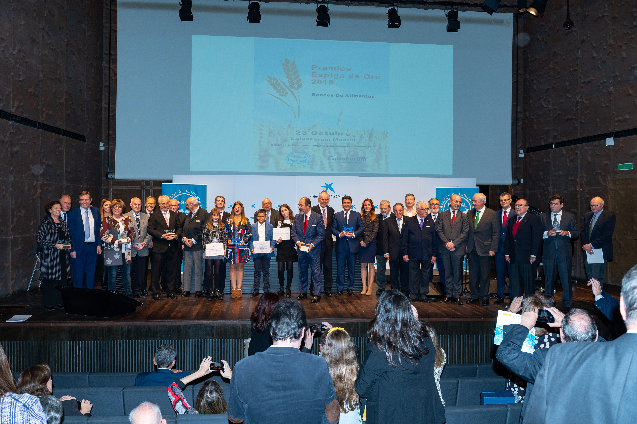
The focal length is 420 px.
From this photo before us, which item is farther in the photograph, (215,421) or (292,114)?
(292,114)

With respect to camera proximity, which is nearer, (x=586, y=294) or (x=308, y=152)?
(x=586, y=294)

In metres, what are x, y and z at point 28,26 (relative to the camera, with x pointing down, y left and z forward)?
(-2.74, 4.29, 6.18)

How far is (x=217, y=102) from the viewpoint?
24.5ft

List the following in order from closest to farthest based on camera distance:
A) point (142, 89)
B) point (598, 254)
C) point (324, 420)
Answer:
point (324, 420)
point (598, 254)
point (142, 89)

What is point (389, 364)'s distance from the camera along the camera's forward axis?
179 centimetres

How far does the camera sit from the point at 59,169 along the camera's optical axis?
6996mm

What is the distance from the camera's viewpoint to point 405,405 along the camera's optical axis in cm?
176

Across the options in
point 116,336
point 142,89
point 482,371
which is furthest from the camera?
point 142,89

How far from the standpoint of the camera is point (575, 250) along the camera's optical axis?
7.64m

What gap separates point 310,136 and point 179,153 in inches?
92.8

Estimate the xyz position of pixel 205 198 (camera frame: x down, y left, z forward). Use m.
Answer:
(-0.24, 2.01, 7.43)

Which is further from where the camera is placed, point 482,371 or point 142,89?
point 142,89

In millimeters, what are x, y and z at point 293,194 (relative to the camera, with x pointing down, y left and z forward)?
(-324, 466, 7820)

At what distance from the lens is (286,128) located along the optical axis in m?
7.52

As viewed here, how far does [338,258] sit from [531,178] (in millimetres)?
5251

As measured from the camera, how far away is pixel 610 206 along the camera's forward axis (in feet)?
22.4

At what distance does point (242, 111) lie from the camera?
7.48 meters

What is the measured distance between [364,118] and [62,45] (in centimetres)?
531

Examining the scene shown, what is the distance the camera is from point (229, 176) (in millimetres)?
7641

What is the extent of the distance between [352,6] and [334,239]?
4361 mm

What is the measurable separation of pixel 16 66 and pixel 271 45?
154 inches

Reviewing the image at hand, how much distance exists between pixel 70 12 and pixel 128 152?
8.63 ft
